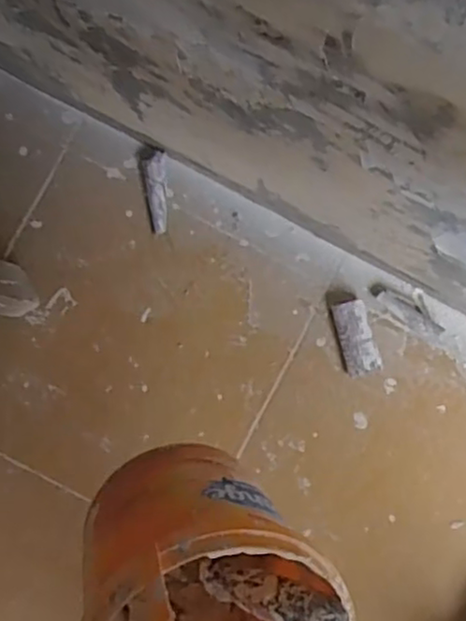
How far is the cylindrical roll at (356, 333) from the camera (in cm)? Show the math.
Endpoints: (344, 301), (366, 374)
Physical size ≈ 10.3 cm
Size in the image = √((366 - 344)² + (374 - 301)²) = 76 px
Focal length ≈ 680 px
Depth = focal length · physical size / size in the image = 680 · 10.3 / 76 = 92.2 cm
